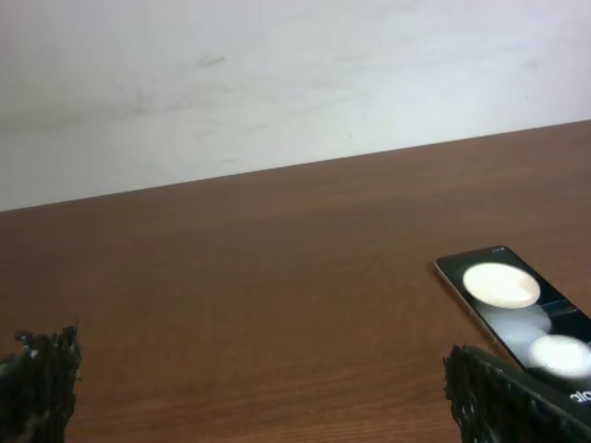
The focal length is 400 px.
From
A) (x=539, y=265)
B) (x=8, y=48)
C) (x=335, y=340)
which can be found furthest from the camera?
(x=8, y=48)

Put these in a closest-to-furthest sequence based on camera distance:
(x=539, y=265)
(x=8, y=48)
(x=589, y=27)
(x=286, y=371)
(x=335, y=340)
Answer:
(x=286, y=371) → (x=335, y=340) → (x=539, y=265) → (x=8, y=48) → (x=589, y=27)

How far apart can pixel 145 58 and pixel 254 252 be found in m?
0.318

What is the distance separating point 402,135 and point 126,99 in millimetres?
414

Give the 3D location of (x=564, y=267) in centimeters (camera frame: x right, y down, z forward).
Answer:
(23.4, 4.0, 36.1)

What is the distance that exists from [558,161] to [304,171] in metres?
0.333

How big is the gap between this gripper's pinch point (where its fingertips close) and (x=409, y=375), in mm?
221

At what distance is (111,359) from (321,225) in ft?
0.851

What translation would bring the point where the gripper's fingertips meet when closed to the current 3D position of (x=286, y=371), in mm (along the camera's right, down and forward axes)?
(0, 78, 203)

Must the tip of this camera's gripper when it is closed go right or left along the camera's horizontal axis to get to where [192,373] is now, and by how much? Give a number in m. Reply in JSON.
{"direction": "left", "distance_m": 0.073}

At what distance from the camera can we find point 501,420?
0.267ft

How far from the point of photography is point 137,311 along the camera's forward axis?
375 millimetres

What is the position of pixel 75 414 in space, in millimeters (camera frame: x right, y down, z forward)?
(-163, 143, 283)

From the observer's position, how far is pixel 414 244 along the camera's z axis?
0.417 m

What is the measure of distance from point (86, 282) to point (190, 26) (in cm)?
35.2

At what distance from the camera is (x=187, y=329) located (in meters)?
0.348

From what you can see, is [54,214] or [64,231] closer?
[64,231]

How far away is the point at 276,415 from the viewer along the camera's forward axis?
26.8cm

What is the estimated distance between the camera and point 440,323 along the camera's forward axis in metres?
0.323

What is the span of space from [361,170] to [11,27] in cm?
50.7

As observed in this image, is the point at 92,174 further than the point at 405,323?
Yes

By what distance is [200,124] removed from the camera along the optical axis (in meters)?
0.586

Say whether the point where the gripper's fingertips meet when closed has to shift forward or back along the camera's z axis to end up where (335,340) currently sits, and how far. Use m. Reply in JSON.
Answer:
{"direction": "forward", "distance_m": 0.225}

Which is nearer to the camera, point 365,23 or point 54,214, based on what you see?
point 365,23

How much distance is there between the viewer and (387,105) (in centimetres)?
60.0

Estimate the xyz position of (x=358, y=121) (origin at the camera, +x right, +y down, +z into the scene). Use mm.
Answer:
(94, -151, 607)

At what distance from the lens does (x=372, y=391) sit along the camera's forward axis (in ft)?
0.906
